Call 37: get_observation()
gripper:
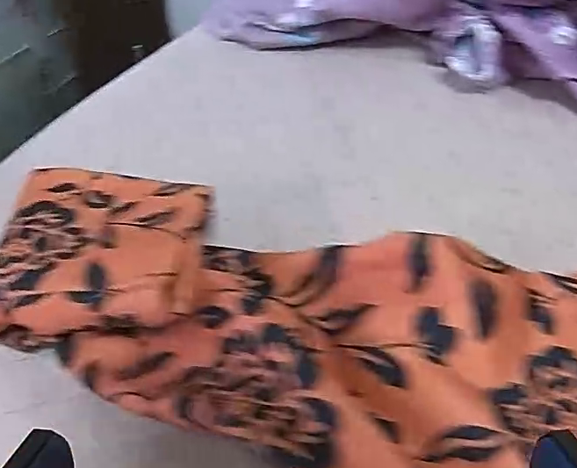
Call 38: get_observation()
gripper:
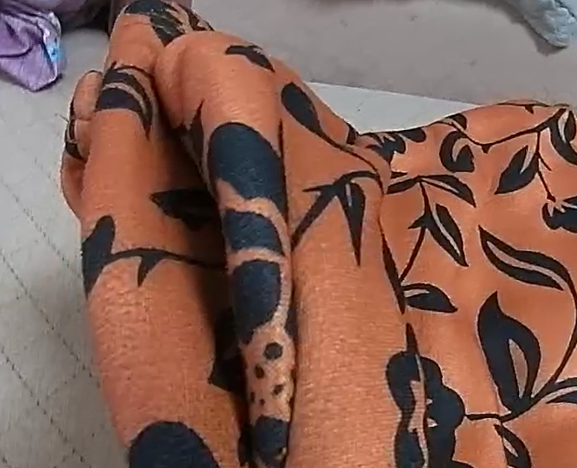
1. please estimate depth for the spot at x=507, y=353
15.4 cm.
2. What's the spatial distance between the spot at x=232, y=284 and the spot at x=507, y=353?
10.8 cm.
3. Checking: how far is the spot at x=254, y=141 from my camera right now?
9.3 cm.
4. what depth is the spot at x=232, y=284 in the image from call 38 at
8.3 cm.
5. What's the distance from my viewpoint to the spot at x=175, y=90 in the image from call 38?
10.9 cm.
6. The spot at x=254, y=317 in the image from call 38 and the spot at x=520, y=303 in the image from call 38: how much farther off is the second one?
8.2 cm.
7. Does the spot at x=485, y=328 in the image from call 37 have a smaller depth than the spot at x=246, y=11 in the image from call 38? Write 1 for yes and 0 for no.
1
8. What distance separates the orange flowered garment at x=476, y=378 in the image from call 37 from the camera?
20.9 cm.
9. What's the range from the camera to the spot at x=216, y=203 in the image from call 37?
35.1 cm.
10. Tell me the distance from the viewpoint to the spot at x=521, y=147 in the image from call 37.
37.1 cm.
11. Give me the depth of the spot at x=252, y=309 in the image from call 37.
22.3 cm.
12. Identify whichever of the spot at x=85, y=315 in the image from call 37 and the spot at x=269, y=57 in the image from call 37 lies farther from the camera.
The spot at x=269, y=57 in the image from call 37.
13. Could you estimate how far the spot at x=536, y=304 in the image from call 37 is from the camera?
24.5 cm.
